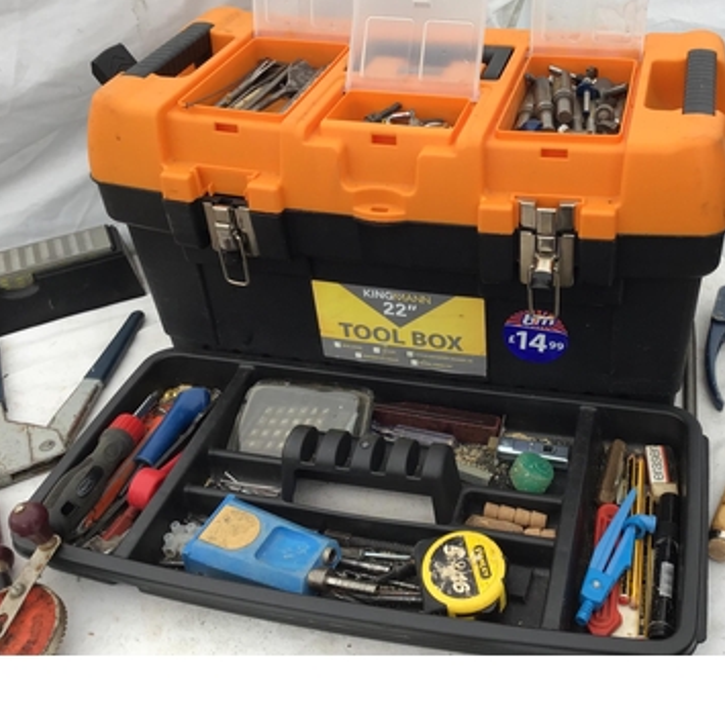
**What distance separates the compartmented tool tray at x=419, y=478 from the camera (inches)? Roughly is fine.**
About 35 in.

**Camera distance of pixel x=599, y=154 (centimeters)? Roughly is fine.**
It's about 85 cm away.

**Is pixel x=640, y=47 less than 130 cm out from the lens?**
yes

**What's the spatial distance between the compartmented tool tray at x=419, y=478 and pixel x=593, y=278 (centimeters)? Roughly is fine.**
~19 cm

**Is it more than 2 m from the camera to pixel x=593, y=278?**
no

